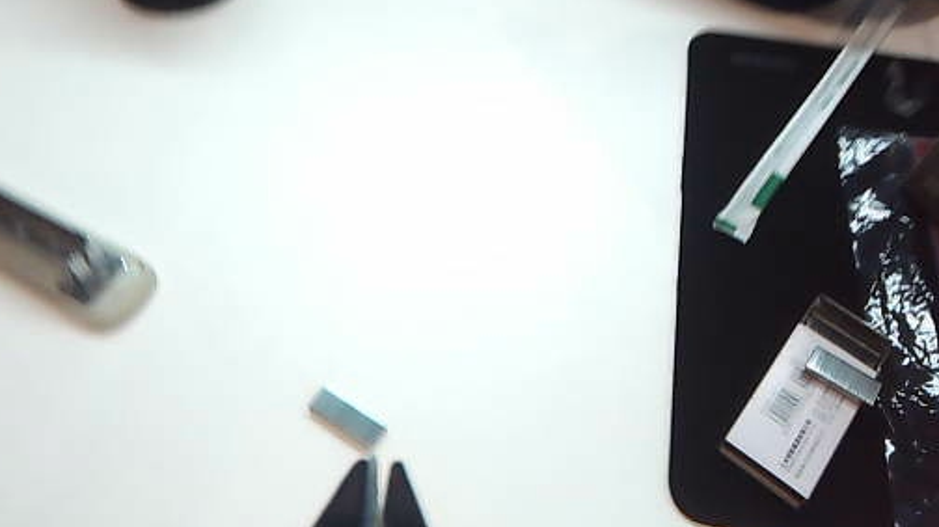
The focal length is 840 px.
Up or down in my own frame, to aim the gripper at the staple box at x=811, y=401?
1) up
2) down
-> 2) down
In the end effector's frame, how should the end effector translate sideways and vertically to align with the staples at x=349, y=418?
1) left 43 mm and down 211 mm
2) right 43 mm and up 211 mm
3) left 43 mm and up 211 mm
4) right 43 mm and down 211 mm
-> 1) left 43 mm and down 211 mm
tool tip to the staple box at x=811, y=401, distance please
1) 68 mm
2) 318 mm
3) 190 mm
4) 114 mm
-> 2) 318 mm
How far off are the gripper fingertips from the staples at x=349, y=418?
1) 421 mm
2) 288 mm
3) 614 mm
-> 2) 288 mm
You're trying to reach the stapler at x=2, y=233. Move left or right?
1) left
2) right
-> 1) left
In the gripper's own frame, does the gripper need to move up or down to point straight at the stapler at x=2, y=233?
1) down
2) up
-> 1) down
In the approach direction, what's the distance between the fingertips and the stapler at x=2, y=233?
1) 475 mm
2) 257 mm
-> 2) 257 mm
